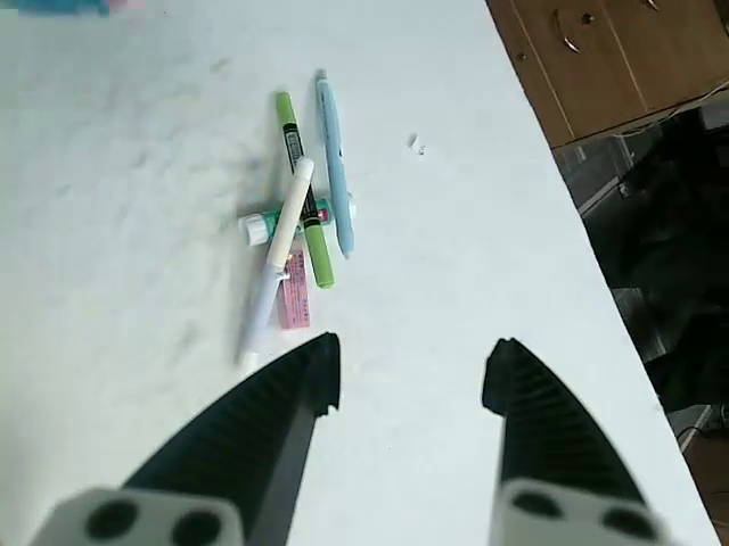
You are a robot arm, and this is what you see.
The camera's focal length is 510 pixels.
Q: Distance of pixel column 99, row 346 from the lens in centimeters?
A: 28.8
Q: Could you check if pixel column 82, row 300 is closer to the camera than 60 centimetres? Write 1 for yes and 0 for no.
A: 1
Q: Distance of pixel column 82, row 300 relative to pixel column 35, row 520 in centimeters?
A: 11.7
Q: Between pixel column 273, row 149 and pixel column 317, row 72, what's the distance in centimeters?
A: 7.2
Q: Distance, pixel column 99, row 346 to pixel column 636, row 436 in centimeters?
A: 49.6
